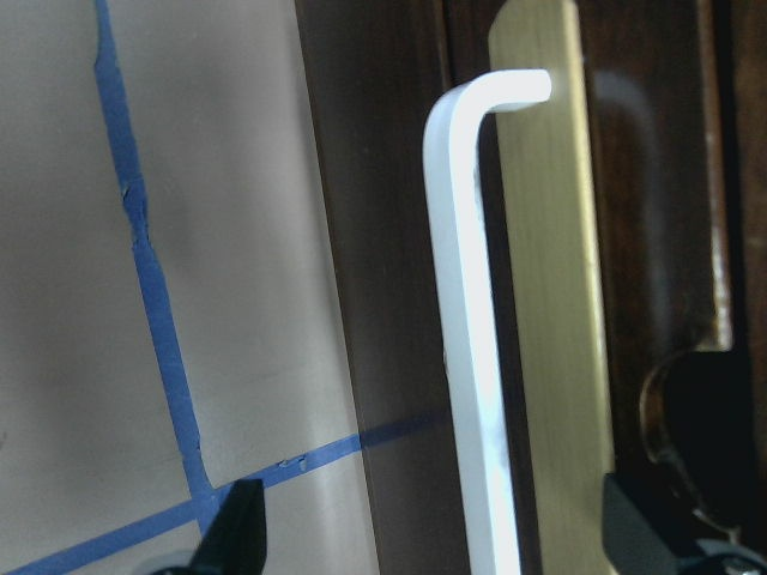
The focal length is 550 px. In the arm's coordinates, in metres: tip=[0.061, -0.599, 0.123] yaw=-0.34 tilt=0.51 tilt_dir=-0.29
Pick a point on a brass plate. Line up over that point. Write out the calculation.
Brass plate: pixel (551, 298)
Where the gripper would land: (429, 488)
Error right in the image ≈ 0.019 m
Error up in the image ≈ 0.057 m
Image right, in the arm's axes = (cos(yaw), sin(yaw)) = (cos(-0.34), sin(-0.34)) = (0.943, -0.333)
Image up, in the arm's axes = (-sin(yaw), cos(yaw)) = (0.333, 0.943)
Move = error right × image right + error up × image up = 0.019 × (0.943, -0.333) + 0.057 × (0.333, 0.943) = (0.037, 0.047) m
Target = tip + move = (0.061, -0.599) + (0.037, 0.047) = (0.098, -0.552) m
Length of the move = √(0.037² + 0.047²) = 0.060 m
Lined up already (within 0.02 m)? 0.060 ≥ 0.02, so no
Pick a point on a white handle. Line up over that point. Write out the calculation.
White handle: pixel (463, 337)
Where the gripper would land: (429, 488)
Error right in the image ≈ -0.005 m (measured in the arm's xy plane; from this camera angle, the point appears right of the landing spot)
Error up in the image ≈ 0.048 m
Image right, in the arm's axes = (cos(yaw), sin(yaw)) = (cos(-0.34), sin(-0.34)) = (0.943, -0.333)
Image up, in the arm's axes = (-sin(yaw), cos(yaw)) = (0.333, 0.943)
Move = error right × image right + error up × image up = -0.005 × (0.943, -0.333) + 0.048 × (0.333, 0.943) = (0.011, 0.047) m
Target = tip + move = (0.061, -0.599) + (0.011, 0.047) = (0.072, -0.552) m
Length of the move = √(0.011² + 0.047²) = 0.048 m
Lined up already (within 0.02 m)? 0.048 ≥ 0.02, so no
